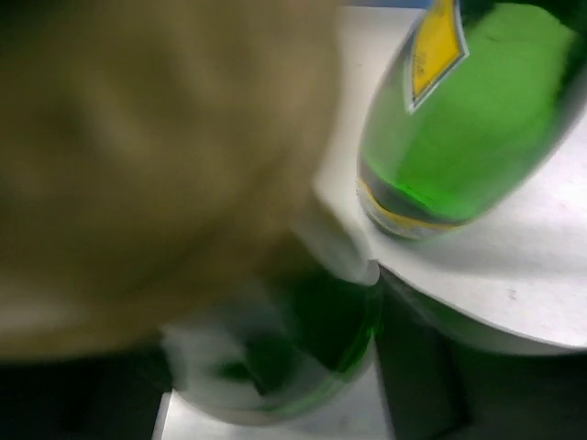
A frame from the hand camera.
What's the as-the-crow-flies distance from the spot at 491,288 to the spot at 431,283 in centimeters? Roughly is fine. Just the number.
Answer:
3
camera distance: the spot at 408,142 less than the spot at 407,25?
Answer:
Yes
Could you tell me how far apart the spot at 408,142 and the spot at 344,28 really are in centimeters? Roughly is fine. Just the number.
Answer:
16
Please tell me whether the spot at 335,80 or the spot at 417,110 is farther from the camera.
Answer:
spot at 335,80
